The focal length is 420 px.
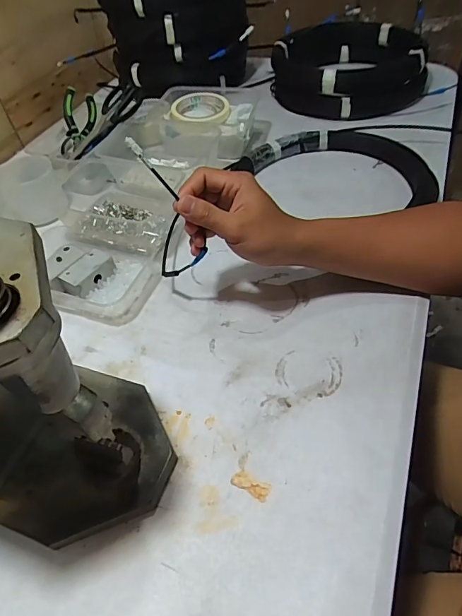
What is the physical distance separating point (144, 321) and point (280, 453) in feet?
0.735

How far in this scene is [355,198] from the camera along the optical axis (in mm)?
603

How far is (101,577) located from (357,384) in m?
0.274

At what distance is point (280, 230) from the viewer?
407mm

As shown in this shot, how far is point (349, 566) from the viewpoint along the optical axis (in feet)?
1.001

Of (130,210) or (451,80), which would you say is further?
(451,80)

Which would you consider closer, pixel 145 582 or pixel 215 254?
pixel 145 582

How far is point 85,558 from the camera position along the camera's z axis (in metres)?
0.333

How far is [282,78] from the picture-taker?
0.806 meters

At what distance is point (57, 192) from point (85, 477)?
0.437 metres

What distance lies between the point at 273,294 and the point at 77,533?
31.0 cm

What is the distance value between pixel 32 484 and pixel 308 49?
91.7 cm

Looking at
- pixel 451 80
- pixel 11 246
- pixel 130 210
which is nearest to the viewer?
pixel 11 246

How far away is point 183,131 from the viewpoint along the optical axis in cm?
68.7

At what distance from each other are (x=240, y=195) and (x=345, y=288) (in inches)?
6.90

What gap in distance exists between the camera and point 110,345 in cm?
47.9

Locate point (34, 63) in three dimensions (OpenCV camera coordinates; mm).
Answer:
(-444, -553, 940)

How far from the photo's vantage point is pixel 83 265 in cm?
52.3

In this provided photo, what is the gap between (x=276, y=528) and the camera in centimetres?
33.1

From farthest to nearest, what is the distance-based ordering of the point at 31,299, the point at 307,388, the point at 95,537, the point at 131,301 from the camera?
the point at 131,301 → the point at 307,388 → the point at 95,537 → the point at 31,299

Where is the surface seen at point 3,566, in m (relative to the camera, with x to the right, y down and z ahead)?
(-0.183, 0.208, 0.334)

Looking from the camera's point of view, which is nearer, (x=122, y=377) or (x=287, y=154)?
(x=122, y=377)

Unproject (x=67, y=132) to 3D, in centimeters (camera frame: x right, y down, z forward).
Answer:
(-27.7, -29.7, 70.3)
